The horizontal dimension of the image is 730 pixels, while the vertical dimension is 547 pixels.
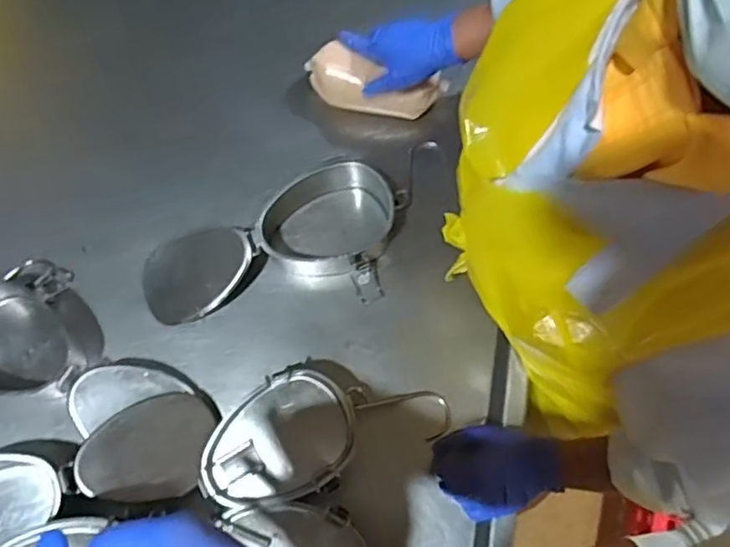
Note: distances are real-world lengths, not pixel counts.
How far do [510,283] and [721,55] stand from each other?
257mm

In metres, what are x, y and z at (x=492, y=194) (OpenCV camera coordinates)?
(0.098, -0.060, 0.487)

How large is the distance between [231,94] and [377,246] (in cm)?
83.0

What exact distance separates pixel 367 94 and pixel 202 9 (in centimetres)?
76.5

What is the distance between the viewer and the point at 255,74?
56.69 inches

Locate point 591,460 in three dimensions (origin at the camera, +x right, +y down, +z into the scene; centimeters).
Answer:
(21.7, 18.0, 61.2)

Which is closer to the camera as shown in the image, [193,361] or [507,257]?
[507,257]

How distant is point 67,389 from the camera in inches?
27.33

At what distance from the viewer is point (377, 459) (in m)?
0.722

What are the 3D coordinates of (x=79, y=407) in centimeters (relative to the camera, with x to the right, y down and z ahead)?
(-30.9, 14.6, 69.1)

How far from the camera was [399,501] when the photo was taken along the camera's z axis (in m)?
0.719

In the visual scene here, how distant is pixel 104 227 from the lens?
852 millimetres

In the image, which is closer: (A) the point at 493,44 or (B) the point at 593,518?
(A) the point at 493,44

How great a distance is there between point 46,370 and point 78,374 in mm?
75

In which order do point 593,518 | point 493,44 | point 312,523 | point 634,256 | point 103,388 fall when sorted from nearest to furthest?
point 634,256 < point 493,44 < point 312,523 < point 103,388 < point 593,518

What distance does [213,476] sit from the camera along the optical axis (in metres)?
0.650

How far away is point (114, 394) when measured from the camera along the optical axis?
70.1 cm

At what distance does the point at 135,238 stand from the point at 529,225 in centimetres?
56.0

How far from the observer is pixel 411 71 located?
0.757 m

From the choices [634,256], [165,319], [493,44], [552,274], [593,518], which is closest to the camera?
[634,256]

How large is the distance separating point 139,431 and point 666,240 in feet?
1.813

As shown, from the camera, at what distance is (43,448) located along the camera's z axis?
0.717m

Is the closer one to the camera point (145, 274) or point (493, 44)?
point (493, 44)
